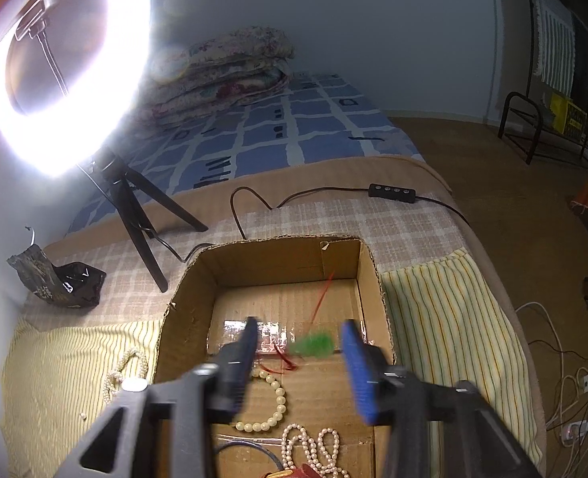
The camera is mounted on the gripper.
1. Which one is closer to the lens, the spot at (174, 260) or the spot at (324, 267), in this image?
The spot at (324, 267).
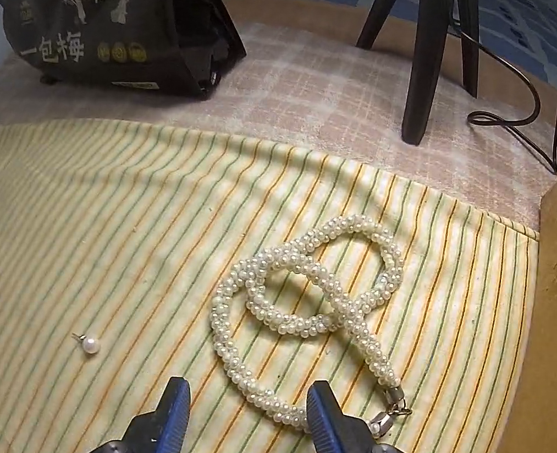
2. Which one is closer to the lens, the spot at (318, 387) or the spot at (486, 288), in this image?
The spot at (318, 387).
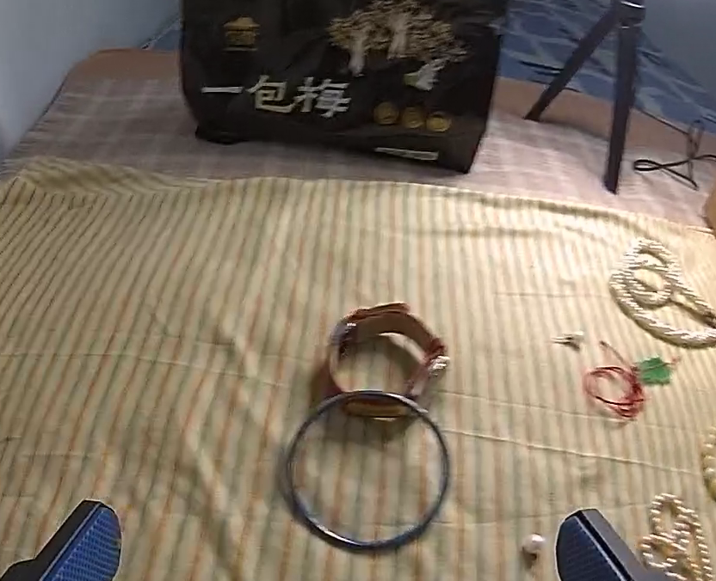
3. Which one is closer to the lens, the spot at (708, 203) or the spot at (451, 442), in this image?
The spot at (451, 442).
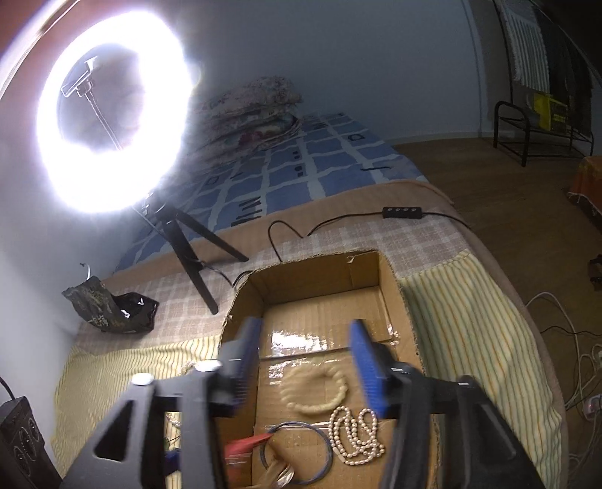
4. Which one is closer to the lens, the spot at (246, 181) or the spot at (366, 286), in this image?
The spot at (366, 286).
